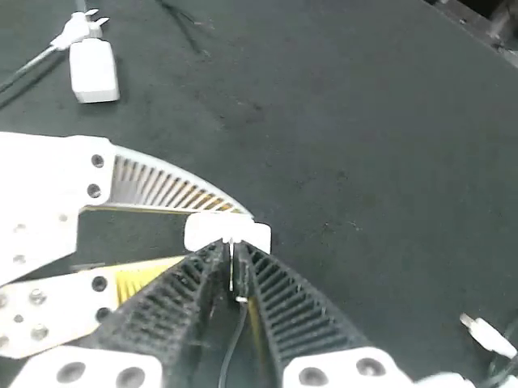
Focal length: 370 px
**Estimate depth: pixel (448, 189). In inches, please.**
12.9 in

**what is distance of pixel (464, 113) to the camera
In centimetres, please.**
35.8 cm

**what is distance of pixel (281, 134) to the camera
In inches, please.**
12.8 in

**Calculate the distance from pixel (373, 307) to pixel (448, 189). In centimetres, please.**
12.8 cm

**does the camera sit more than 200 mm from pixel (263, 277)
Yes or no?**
no

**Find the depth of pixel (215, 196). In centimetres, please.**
14.8 cm

